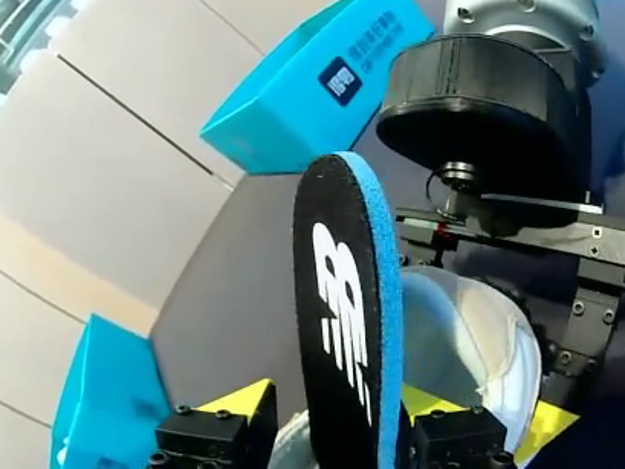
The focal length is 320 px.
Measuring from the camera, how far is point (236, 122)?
43.2 centimetres

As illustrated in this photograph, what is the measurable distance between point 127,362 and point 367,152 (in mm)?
486

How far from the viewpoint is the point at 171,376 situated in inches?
17.23

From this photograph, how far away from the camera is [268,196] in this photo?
527mm

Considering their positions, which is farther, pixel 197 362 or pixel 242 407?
pixel 197 362

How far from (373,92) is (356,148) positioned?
0.098 m

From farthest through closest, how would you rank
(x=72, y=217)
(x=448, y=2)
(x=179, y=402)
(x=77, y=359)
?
(x=72, y=217)
(x=77, y=359)
(x=179, y=402)
(x=448, y=2)

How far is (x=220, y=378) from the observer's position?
1.133 feet

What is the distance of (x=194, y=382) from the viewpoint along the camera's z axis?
382 millimetres

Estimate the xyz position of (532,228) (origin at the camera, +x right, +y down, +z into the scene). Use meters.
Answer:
(0.087, -0.004, 0.107)

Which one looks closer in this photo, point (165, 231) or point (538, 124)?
point (538, 124)

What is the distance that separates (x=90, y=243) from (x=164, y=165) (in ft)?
1.949

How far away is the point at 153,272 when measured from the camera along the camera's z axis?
5.543 ft

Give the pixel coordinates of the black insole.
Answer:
[338,342]

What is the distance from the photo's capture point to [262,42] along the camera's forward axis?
172.6cm

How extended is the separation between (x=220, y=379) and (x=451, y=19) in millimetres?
398

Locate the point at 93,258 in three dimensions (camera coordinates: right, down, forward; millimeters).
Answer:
(-1224, 110, 1505)

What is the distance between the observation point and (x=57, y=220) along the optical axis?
1341mm

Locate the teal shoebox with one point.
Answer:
[333,78]
